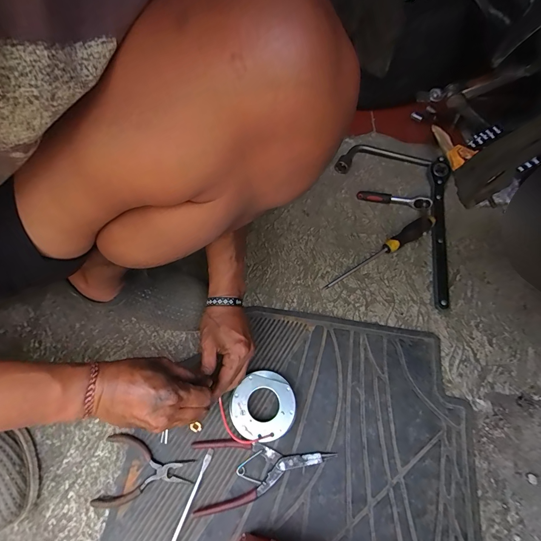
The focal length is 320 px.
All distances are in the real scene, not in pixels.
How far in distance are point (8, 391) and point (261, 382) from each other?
0.944 ft

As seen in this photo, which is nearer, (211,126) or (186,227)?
(211,126)

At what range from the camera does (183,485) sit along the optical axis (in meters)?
0.426

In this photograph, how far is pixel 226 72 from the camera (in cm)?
14.8

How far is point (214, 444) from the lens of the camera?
1.452 feet

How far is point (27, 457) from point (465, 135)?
3.354ft

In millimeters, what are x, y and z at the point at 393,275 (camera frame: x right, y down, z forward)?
(226, 9, 591)

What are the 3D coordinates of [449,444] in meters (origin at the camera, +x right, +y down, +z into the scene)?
(0.253, 0.245, 0.453)

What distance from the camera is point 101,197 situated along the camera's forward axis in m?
0.214

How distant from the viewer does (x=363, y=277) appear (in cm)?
58.9

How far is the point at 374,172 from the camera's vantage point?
0.718 metres

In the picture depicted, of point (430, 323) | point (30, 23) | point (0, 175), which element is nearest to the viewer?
point (30, 23)

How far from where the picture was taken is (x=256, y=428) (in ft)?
1.437

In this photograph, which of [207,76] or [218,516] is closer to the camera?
[207,76]

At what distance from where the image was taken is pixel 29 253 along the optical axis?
31.8 cm

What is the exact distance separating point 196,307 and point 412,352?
1.161 feet

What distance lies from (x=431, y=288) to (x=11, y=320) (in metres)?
0.692

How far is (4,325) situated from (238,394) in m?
0.374

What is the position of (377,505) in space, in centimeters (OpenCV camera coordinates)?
(13.8, 30.5, 41.6)

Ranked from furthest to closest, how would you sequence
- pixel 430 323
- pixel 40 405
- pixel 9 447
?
pixel 430 323
pixel 9 447
pixel 40 405

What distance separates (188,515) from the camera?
0.410 meters

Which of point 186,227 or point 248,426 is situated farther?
point 248,426

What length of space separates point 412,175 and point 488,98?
0.216 meters
